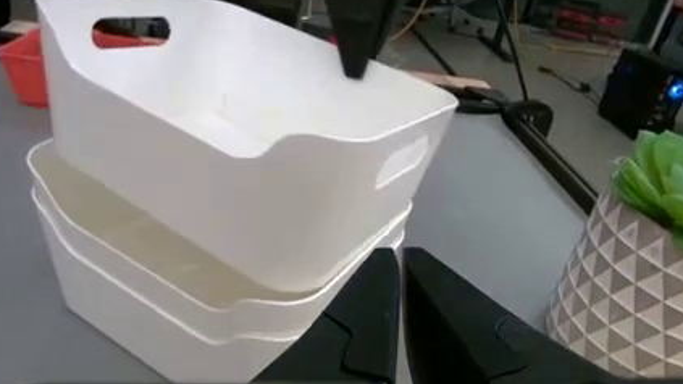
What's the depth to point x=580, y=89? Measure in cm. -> roughly 378.0 cm
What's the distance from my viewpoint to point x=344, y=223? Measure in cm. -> roughly 22.0 cm
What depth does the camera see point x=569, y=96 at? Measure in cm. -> roughly 365.9 cm
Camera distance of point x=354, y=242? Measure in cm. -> roughly 24.0 cm
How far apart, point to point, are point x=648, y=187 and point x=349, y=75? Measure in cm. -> roughly 18.5 cm
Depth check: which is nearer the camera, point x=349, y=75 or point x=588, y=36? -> point x=349, y=75
